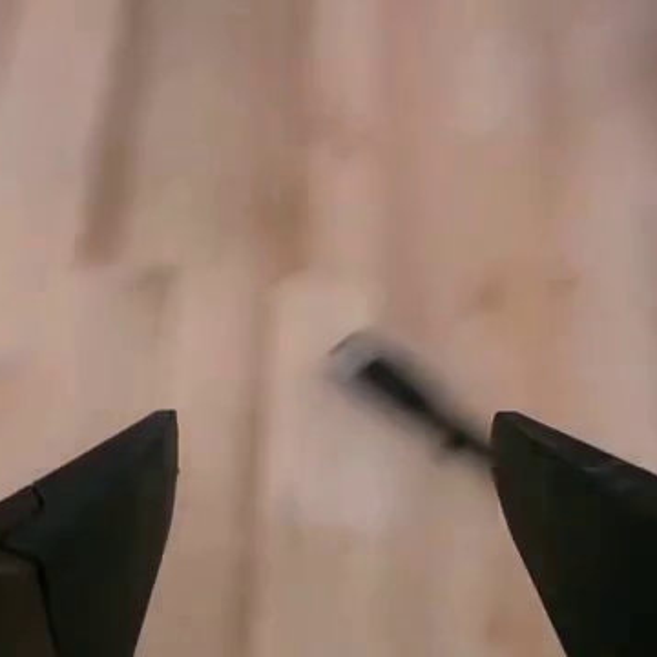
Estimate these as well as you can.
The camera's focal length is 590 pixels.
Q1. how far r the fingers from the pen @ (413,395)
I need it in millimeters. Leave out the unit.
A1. 195

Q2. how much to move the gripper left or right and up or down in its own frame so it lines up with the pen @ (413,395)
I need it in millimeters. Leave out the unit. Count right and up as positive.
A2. 54, -75

